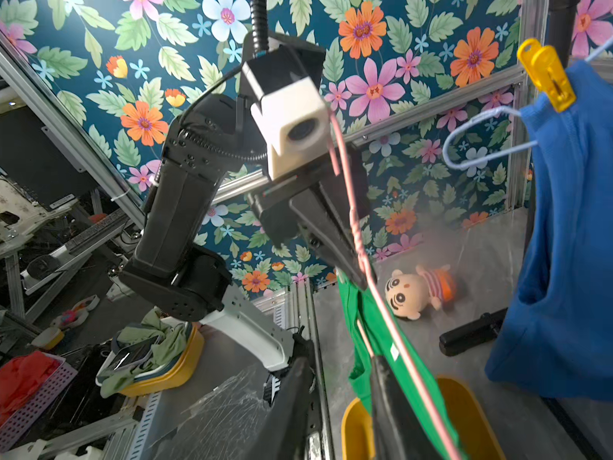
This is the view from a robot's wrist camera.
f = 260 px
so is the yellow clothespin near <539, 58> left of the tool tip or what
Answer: Nope.
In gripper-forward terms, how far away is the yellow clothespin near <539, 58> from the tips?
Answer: Something like 134 mm.
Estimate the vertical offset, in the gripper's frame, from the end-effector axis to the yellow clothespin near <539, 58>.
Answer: It's 103 mm up in the gripper's frame.
